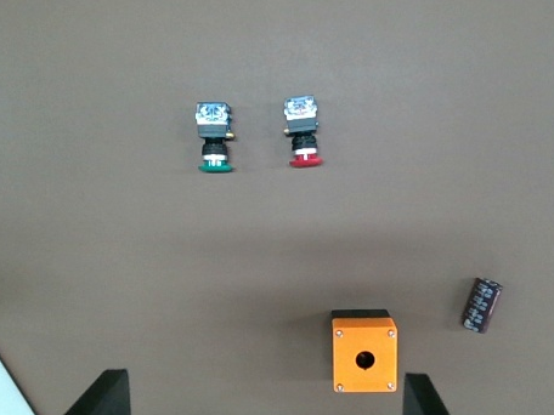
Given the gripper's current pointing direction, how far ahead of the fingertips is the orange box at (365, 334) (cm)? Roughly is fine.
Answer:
36 centimetres in the pointing direction.
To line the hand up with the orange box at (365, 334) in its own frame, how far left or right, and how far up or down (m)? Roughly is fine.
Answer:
It's 0.09 metres right and 0.12 metres down.
